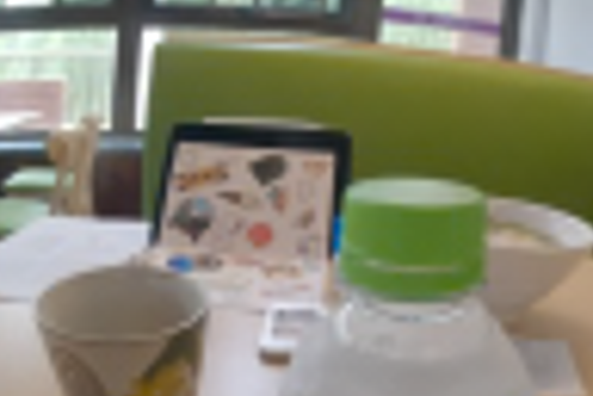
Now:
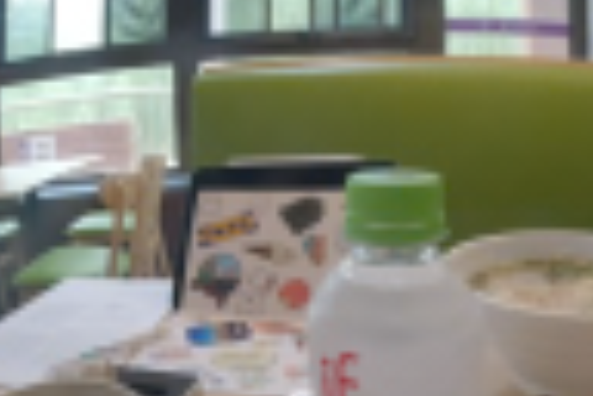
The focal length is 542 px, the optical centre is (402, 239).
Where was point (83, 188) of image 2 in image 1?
[21, 144]
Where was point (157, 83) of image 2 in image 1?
[91, 46]
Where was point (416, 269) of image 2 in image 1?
moved
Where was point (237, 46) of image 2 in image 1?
[179, 15]
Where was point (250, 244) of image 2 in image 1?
[221, 191]
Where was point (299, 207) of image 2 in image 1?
[265, 163]
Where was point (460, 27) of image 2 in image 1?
[395, 17]
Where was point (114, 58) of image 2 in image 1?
[61, 17]
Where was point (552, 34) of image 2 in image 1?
[483, 31]
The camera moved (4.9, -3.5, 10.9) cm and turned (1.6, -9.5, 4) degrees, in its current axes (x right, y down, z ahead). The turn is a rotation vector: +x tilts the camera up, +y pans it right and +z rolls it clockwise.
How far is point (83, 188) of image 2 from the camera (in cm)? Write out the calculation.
Match in image 1: (21, 144)
Lens distortion: too large to triangulate
Depth by eye ≈ 263.4 cm
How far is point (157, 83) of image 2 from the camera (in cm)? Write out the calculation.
Match in image 1: (91, 46)
Lens distortion: too large to triangulate
Depth by eye ≈ 278.5 cm
